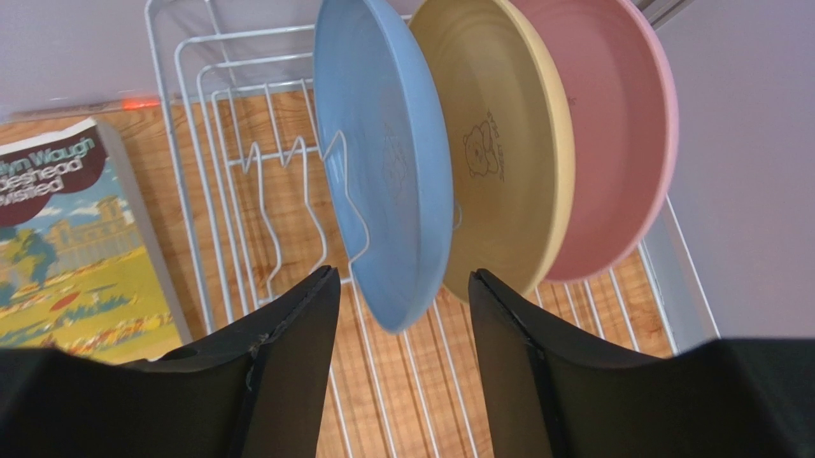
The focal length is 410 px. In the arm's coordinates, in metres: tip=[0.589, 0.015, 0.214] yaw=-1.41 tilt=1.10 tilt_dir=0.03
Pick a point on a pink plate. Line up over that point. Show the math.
Pink plate: pixel (612, 134)
Going straight down, the gripper lands at: (346, 296)
Error right in the picture ≈ 0.132 m
Error up in the picture ≈ 0.085 m
Picture right, in the arm's axes = (cos(yaw), sin(yaw)) = (cos(-1.41), sin(-1.41)) = (0.160, -0.987)
Picture up, in the arm's axes = (-sin(yaw), cos(yaw)) = (0.987, 0.160)
Move = error right * picture right + error up * picture up = 0.132 * (0.160, -0.987) + 0.085 * (0.987, 0.160) = (0.105, -0.117) m
Target = tip + move = (0.589, 0.015) + (0.105, -0.117) = (0.694, -0.102) m
Length of the move = sqrt(0.105^2 + (-0.117)^2) = 0.157 m
Lined up before the move (within 0.02 m)? 0.157 >= 0.02, so no
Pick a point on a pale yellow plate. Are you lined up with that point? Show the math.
Pale yellow plate: pixel (497, 163)
Going straight down, the gripper lands at: (346, 296)
Error right in the picture ≈ 0.078 m
Error up in the picture ≈ 0.076 m
Picture right, in the arm's axes = (cos(yaw), sin(yaw)) = (cos(-1.41), sin(-1.41)) = (0.160, -0.987)
Picture up, in the arm's axes = (-sin(yaw), cos(yaw)) = (0.987, 0.160)
Move = error right * picture right + error up * picture up = 0.078 * (0.160, -0.987) + 0.076 * (0.987, 0.160) = (0.087, -0.065) m
Target = tip + move = (0.589, 0.015) + (0.087, -0.065) = (0.676, -0.050) m
Length of the move = sqrt(0.087^2 + (-0.065)^2) = 0.109 m
Lined up (within 0.02 m)? 0.109 >= 0.02, so no
